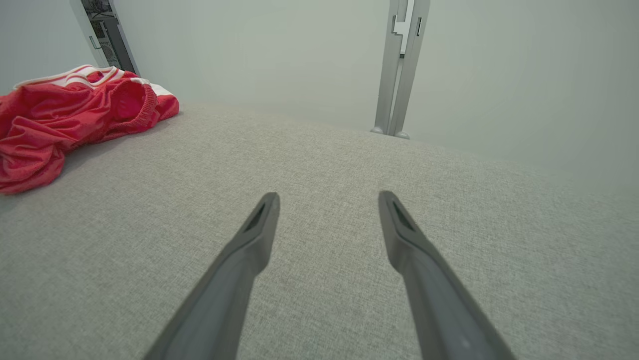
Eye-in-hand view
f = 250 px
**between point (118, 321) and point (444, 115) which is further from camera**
point (444, 115)

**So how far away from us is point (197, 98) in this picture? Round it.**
about 36 inches

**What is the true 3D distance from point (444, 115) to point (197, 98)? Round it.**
about 33 inches

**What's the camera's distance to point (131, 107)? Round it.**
about 15 inches

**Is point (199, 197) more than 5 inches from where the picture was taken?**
yes

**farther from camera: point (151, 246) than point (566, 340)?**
yes

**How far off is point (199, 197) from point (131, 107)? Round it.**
about 10 inches

